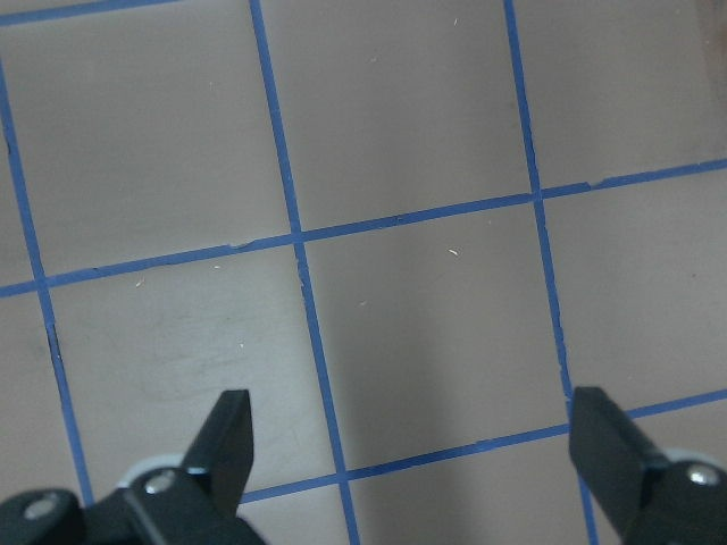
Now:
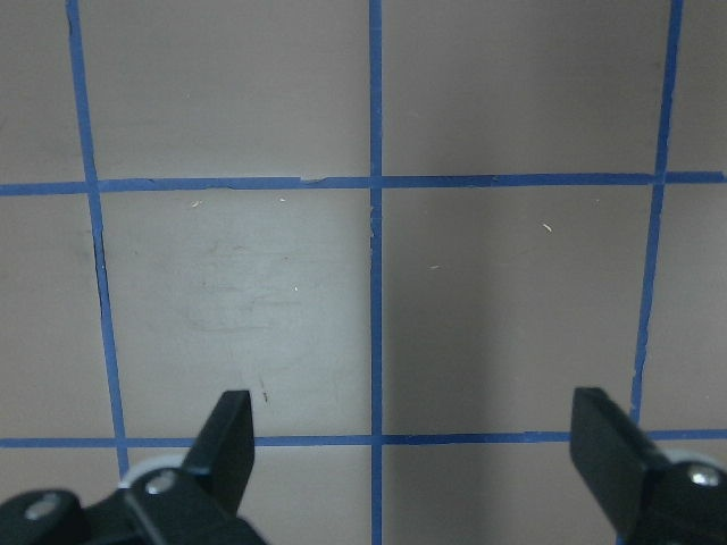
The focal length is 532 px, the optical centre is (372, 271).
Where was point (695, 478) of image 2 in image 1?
on the gripper
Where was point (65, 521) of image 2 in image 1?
on the gripper
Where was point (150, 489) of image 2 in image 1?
on the gripper
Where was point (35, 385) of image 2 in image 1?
hidden
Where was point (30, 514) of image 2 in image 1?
on the gripper
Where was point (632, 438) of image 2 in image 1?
on the gripper
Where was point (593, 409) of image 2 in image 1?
on the gripper
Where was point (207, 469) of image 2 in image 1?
on the gripper
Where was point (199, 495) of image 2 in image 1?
on the gripper
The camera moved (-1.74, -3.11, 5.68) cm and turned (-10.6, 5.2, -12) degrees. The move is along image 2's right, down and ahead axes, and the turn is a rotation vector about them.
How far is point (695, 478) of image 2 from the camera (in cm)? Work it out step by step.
In image 1: it moves with the camera, so can't triangulate
Depth by eye ≈ 9.7 cm
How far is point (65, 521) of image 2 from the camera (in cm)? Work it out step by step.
In image 1: it moves with the camera, so can't triangulate
Depth by eye ≈ 9.0 cm
